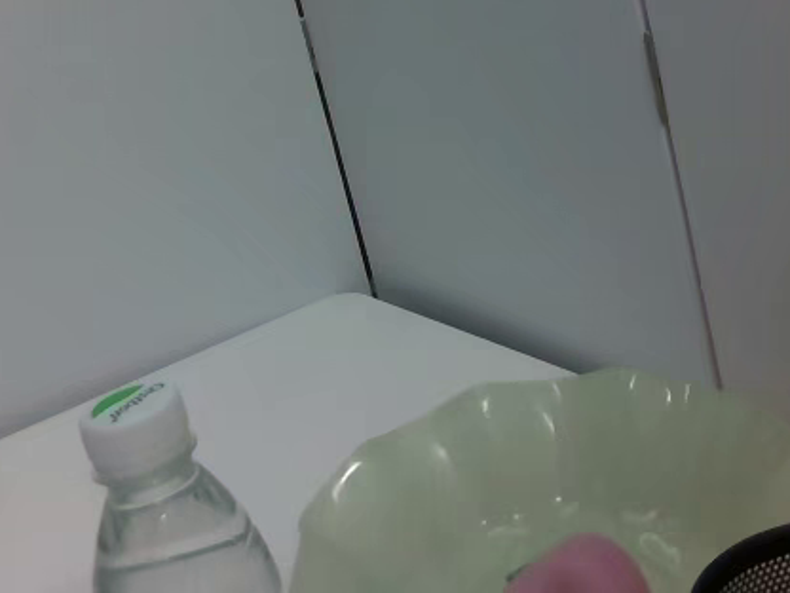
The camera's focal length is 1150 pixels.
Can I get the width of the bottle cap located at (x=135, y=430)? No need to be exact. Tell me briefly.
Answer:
The width across the bottle cap located at (x=135, y=430) works out to 0.03 m.
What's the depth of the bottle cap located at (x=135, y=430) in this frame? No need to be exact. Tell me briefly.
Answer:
The distance between the lens and the bottle cap located at (x=135, y=430) is 0.34 m.
